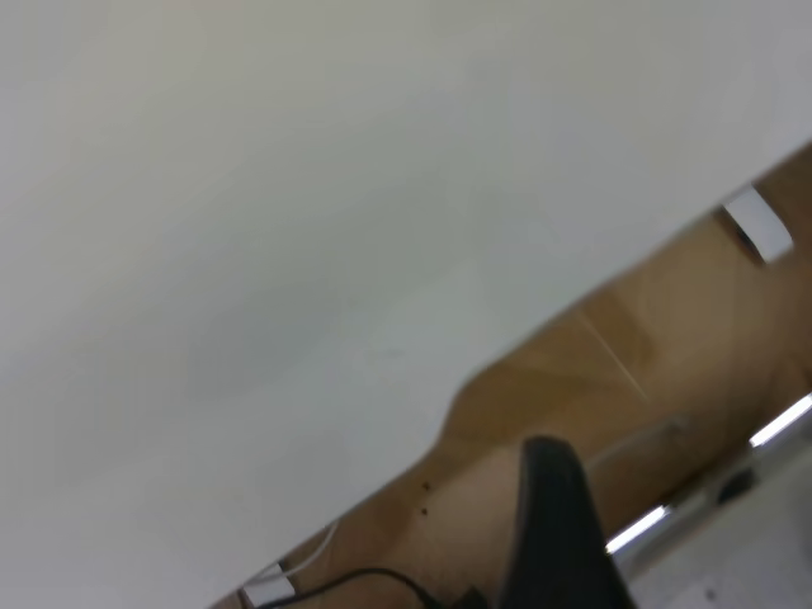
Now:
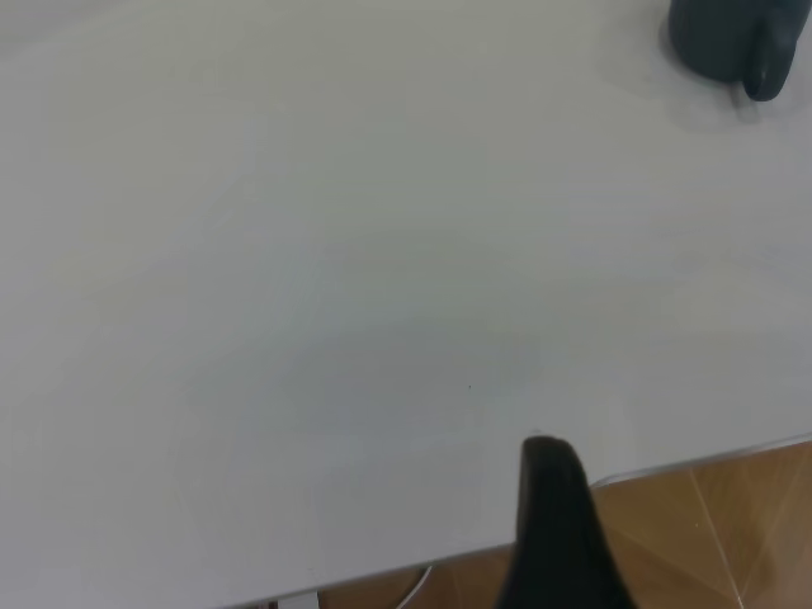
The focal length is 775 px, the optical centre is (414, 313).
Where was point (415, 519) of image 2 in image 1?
[305, 485]
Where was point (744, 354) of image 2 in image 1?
[562, 201]
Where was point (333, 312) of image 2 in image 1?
[139, 306]
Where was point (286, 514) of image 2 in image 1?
[172, 533]
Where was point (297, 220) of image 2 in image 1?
[58, 217]
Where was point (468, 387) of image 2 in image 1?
[311, 333]
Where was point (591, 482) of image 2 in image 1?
[461, 381]
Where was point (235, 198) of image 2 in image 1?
out of view
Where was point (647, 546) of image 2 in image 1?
[540, 364]
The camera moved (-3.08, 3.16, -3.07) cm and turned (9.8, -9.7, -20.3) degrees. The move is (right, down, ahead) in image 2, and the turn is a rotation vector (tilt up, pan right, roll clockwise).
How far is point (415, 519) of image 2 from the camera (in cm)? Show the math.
Same point in image 1: (305, 485)
Lens distortion: small
Corrected for the turn = (305, 485) rotated by (-9.8, 9.7, 20.3) degrees = (354, 596)
Disparity in y = 596 - 519 = 77 px
Pixels from centre = 596 - 313 = 283 px
Depth = (focal length × move down - pixels from centre × move ahead) / disparity = (775 × 3.16 - 283 × (-3.07)) / 77 = (2449 - (-868.81)) / 77 = 3317.81 / 77 = 43.1 cm
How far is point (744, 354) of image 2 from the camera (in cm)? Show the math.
Same point in image 1: (562, 201)
Lens distortion: small
Corrected for the turn = (562, 201) rotated by (-9.8, 9.7, 20.3) degrees = (708, 414)
Disparity in y = 414 - 354 = 60 px
Pixels from centre = 414 - 313 = 101 px
Depth = (focal length × move down - pixels from centre × move ahead) / disparity = (775 × 3.16 - 101 × (-3.07)) / 60 = (2449 - (-310.07)) / 60 = 2759.07 / 60 = 46.0 cm
